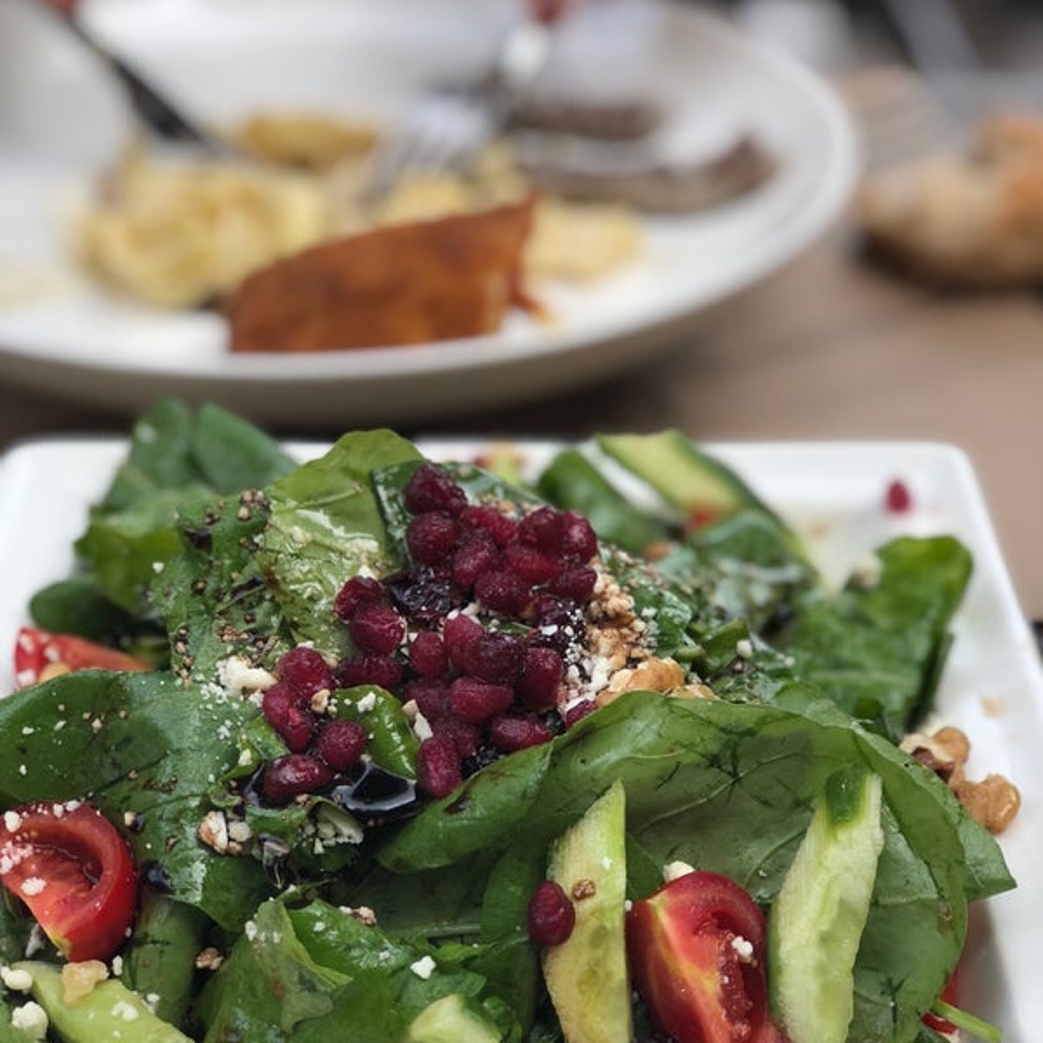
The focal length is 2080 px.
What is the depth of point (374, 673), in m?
0.329
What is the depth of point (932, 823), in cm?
32.0
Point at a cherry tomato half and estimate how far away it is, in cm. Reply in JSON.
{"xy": [63, 656], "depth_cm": 36.4}
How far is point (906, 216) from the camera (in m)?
0.588
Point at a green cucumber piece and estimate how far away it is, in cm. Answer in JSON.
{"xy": [682, 473], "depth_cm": 40.5}
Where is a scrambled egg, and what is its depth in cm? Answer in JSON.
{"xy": [308, 209], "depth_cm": 54.4}
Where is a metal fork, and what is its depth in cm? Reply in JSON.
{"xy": [461, 112], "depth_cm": 62.1}
